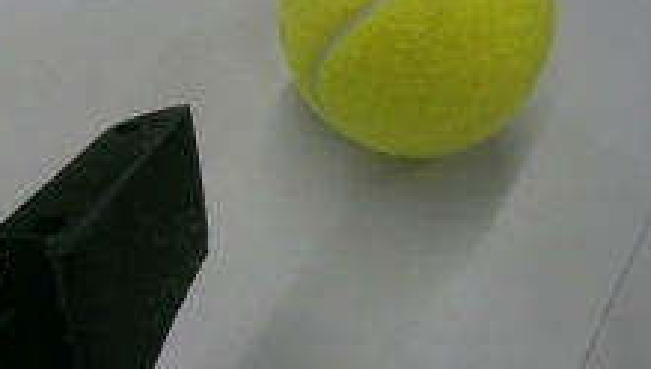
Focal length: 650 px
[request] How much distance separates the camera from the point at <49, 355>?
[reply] Approximately 7.7 cm
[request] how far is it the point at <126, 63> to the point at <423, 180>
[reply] Approximately 8.8 cm
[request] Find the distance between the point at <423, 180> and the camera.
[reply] Approximately 17.6 cm
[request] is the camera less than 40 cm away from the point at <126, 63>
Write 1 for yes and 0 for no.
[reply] 1
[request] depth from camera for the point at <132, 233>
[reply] Approximately 8.6 cm
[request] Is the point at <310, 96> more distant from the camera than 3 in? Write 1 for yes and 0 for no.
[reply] 1
